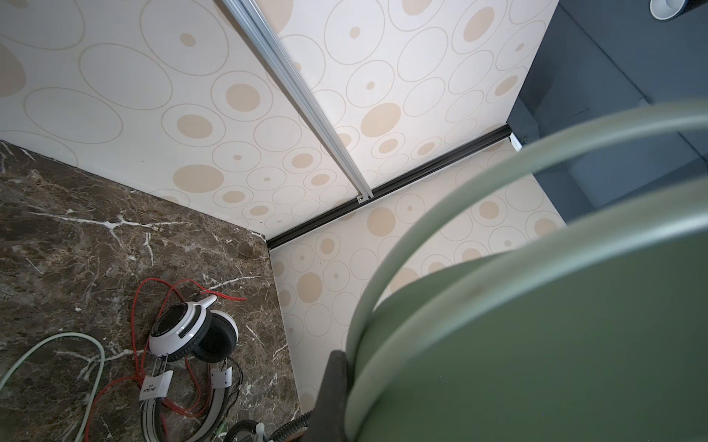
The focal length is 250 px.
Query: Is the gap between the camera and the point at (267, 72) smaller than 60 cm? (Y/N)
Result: Y
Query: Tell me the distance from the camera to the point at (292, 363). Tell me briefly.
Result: 87.3 cm from the camera.
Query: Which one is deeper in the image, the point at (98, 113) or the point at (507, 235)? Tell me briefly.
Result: The point at (507, 235), I'd say.
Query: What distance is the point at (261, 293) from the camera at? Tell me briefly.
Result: 79.8 cm from the camera.
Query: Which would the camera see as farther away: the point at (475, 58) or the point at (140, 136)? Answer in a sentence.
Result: I'd go with the point at (475, 58).
